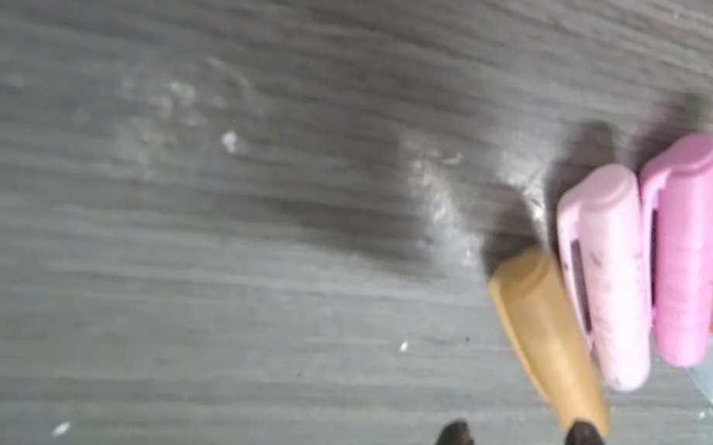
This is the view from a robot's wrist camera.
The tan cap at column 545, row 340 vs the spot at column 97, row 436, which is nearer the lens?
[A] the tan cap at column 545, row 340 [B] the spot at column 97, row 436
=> A
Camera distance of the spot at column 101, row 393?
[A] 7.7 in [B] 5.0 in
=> B
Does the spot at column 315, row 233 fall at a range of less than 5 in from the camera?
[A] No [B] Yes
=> B
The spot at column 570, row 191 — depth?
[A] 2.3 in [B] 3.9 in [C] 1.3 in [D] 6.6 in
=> B
